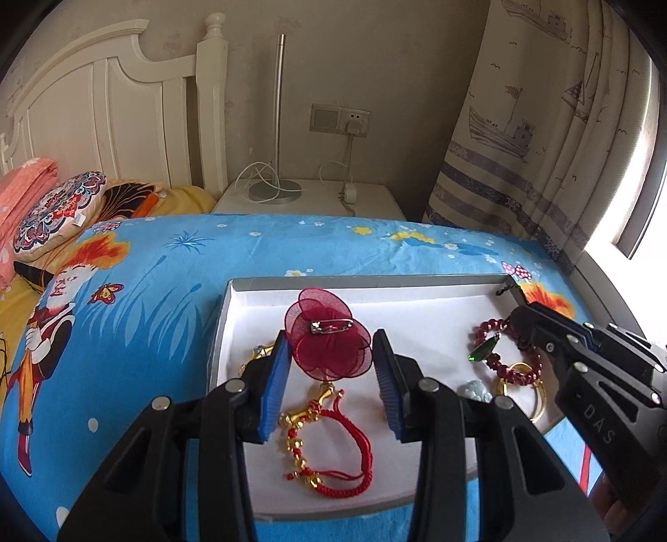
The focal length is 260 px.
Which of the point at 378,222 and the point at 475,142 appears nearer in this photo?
the point at 378,222

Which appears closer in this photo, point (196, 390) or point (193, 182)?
point (196, 390)

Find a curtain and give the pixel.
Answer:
[542,125]

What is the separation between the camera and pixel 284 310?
0.209 metres

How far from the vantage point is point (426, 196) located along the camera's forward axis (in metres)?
0.850

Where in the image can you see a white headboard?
(125,113)

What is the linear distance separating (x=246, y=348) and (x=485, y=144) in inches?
23.12

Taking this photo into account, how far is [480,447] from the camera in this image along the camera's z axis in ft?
0.194

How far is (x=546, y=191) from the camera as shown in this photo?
36.3 centimetres

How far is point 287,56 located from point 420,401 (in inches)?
31.64

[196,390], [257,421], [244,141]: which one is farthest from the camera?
[244,141]

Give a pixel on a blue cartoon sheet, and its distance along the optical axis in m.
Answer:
[167,284], 0.214 m

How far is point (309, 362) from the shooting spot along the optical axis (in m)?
0.111

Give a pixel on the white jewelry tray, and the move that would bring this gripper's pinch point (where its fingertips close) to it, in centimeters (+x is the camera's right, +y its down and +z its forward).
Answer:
(375, 294), offset (3.8, -1.7, 9.3)

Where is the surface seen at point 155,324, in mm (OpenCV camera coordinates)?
(-155, 44, 183)

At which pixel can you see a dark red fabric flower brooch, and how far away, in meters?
(329,334), 0.116 meters

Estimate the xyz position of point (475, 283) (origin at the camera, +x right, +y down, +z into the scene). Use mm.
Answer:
(149, 9, 239)

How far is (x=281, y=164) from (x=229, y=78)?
33.4 cm

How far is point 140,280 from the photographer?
210 mm

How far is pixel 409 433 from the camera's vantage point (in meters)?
0.065

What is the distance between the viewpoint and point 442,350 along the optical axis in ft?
0.651

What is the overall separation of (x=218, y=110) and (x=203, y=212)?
0.298 meters

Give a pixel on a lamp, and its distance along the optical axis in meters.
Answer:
(275, 192), 0.663 meters
